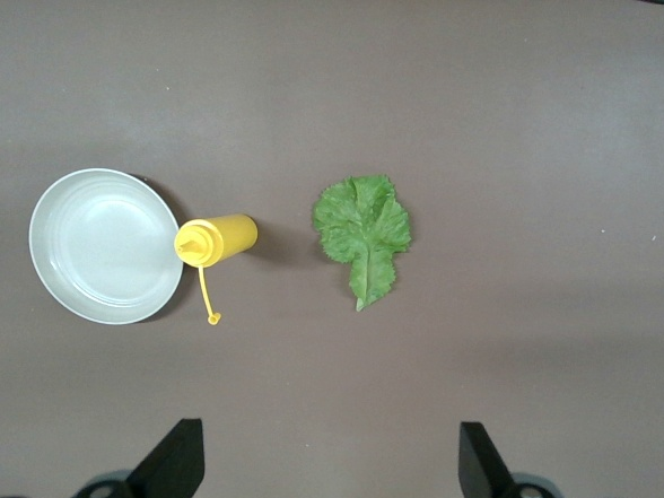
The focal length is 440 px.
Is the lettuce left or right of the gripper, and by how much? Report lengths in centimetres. right: 1.2 cm
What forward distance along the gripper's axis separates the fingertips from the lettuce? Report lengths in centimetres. 38.8 cm
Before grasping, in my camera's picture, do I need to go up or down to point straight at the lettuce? up
